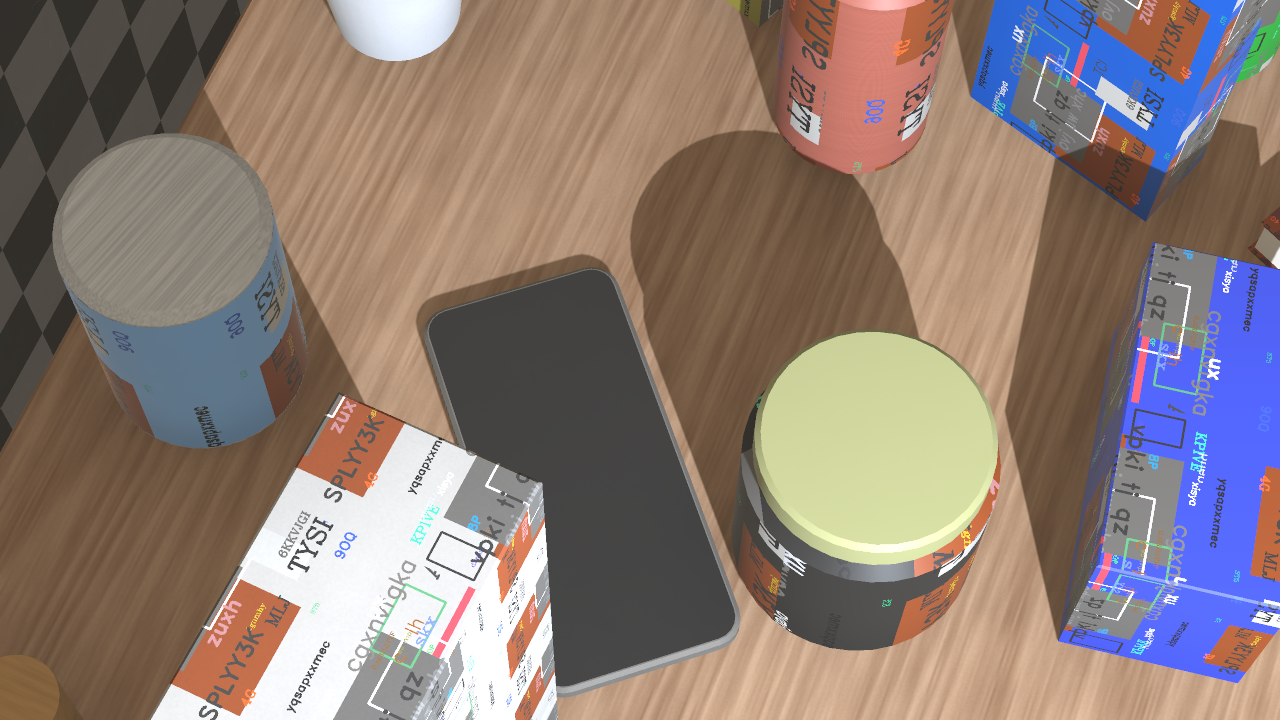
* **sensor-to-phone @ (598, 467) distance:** 88.7 cm
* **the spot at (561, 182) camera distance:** 94.7 cm
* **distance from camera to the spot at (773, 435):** 79.7 cm
